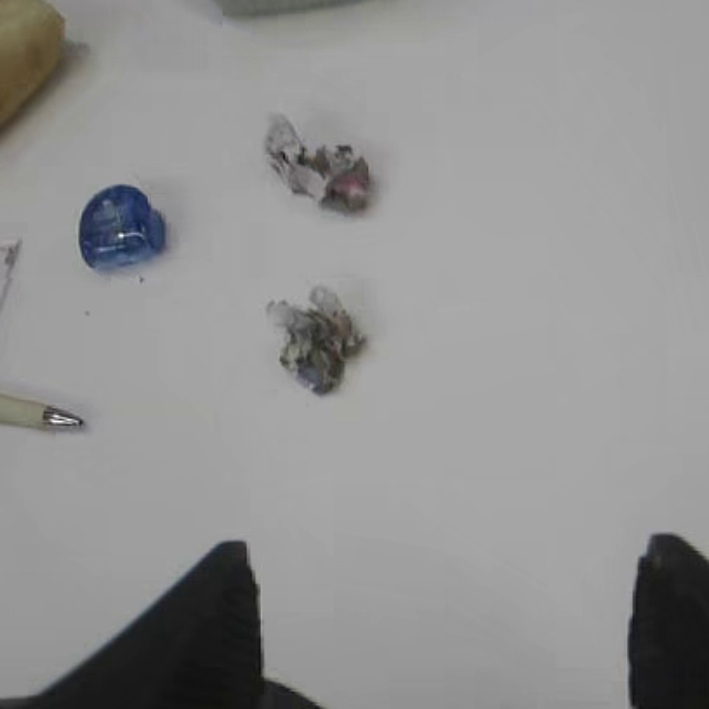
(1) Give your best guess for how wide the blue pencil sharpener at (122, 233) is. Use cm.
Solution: Something like 3.9 cm.
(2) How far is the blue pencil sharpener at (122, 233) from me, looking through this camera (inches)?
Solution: 16.0 in from the camera.
